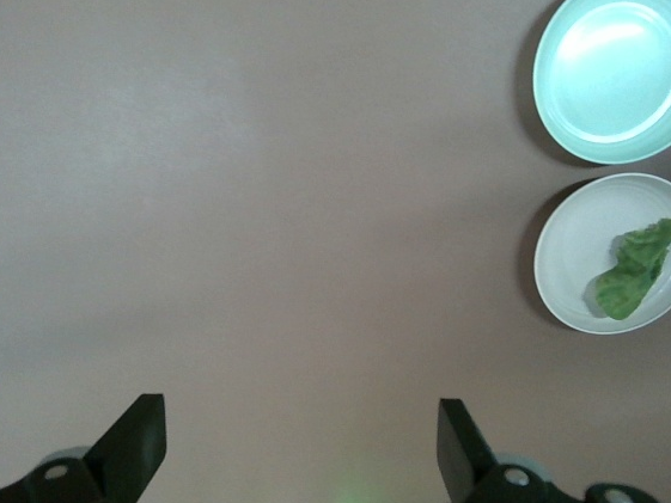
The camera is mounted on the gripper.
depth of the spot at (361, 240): 56 centimeters.
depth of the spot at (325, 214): 55 centimeters.
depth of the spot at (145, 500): 66 centimeters.
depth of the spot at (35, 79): 50 centimeters.
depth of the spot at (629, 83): 51 centimeters.
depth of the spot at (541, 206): 55 centimeters.
